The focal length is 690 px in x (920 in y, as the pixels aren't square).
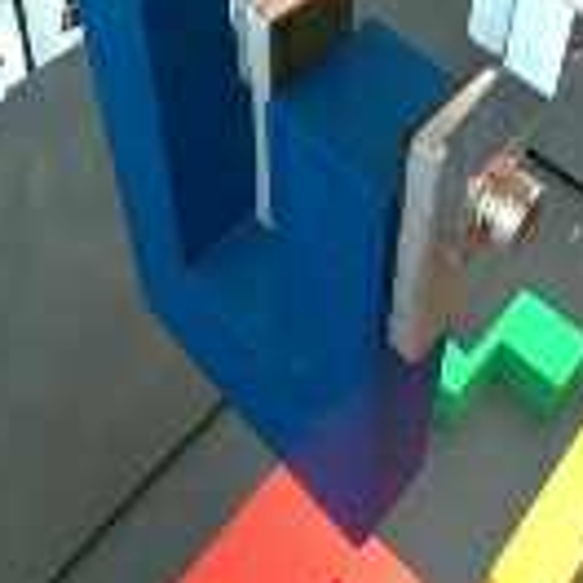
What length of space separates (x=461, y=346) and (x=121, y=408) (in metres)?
0.256

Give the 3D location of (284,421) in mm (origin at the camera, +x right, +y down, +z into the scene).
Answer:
(-2, 29, 203)

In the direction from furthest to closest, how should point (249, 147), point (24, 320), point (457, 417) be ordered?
point (457, 417) > point (24, 320) > point (249, 147)

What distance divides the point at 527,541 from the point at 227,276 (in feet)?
0.889

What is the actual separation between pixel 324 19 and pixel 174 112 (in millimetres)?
55

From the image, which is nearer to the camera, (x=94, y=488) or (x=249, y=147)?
(x=249, y=147)

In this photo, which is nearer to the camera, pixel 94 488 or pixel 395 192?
pixel 395 192

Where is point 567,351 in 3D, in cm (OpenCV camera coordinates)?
(19.7, 3.2, 48.5)

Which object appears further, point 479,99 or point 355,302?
point 355,302

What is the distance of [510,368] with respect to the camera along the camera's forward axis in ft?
1.635

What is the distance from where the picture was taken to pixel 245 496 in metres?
0.467

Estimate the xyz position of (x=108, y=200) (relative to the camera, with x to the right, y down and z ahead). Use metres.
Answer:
(-0.121, -0.044, 0.470)

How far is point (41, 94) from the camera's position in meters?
0.454

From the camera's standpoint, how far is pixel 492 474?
0.468 m

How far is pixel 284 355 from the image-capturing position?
18.5 centimetres

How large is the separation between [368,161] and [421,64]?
0.027 metres

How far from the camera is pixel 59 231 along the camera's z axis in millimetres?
452

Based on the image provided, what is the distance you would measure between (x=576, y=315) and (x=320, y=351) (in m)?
0.434

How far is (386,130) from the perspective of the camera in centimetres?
13.7

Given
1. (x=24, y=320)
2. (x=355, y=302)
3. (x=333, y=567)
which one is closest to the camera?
(x=355, y=302)

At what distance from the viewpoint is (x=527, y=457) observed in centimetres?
47.4

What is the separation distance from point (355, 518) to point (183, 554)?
0.278 meters

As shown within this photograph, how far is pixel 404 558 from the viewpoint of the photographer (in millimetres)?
436
